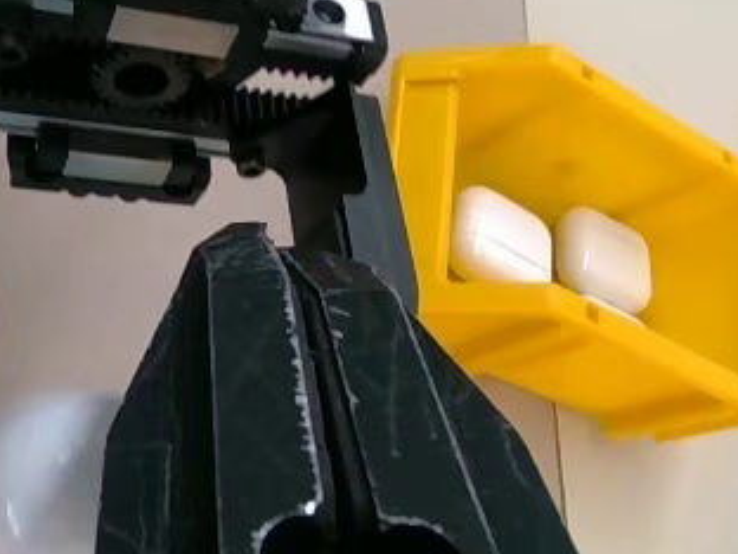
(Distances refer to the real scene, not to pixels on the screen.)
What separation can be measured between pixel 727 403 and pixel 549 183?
0.374ft

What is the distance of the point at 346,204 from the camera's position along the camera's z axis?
0.148 metres

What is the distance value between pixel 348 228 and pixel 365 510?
0.087 m

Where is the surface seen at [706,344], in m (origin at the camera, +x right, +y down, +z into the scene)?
(0.137, 0.027, 0.418)

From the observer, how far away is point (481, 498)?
6.4cm

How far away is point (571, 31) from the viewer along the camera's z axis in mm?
516

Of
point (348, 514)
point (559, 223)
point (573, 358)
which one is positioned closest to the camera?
point (348, 514)

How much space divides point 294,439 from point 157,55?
9.3 centimetres

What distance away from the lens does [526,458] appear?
0.068 m

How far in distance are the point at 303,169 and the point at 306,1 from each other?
0.114 feet

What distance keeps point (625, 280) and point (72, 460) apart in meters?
0.356

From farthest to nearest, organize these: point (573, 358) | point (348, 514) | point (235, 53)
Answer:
point (573, 358), point (235, 53), point (348, 514)

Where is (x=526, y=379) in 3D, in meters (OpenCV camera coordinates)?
(0.058, 0.039, 0.375)

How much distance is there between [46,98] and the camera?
0.474 feet

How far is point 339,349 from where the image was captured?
0.233 ft

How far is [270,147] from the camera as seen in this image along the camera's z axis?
0.164m

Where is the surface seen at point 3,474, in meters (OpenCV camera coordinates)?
(-0.044, 0.024, 0.109)

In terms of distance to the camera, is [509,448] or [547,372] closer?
[509,448]

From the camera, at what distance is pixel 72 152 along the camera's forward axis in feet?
0.506

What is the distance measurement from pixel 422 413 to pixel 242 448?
1.4 cm

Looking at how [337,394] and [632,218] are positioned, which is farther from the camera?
[632,218]

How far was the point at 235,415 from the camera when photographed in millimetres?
63

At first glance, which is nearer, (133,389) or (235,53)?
(133,389)
